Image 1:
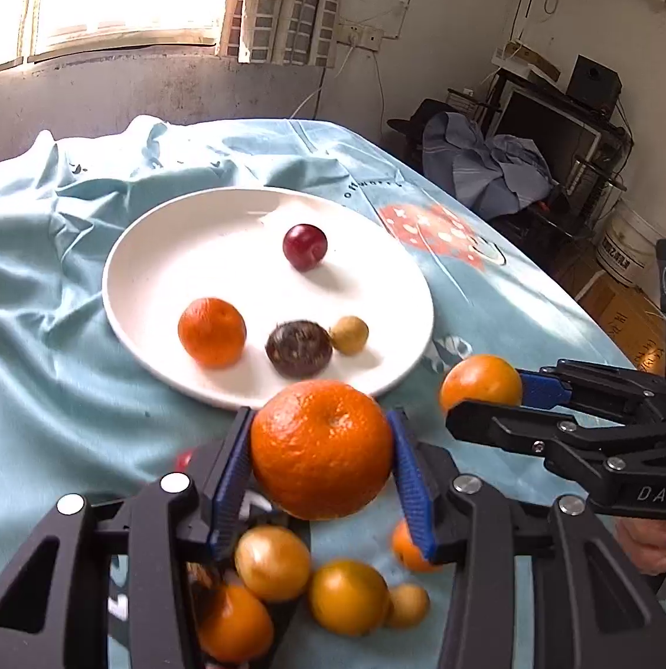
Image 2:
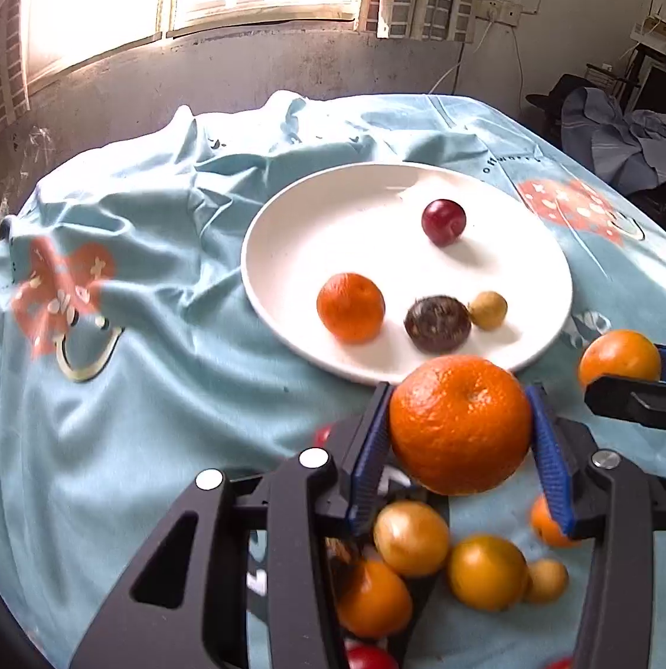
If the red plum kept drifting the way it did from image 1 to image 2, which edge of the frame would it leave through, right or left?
Right.
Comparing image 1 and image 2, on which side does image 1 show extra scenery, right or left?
Right.
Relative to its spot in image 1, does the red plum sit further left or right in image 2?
Right.
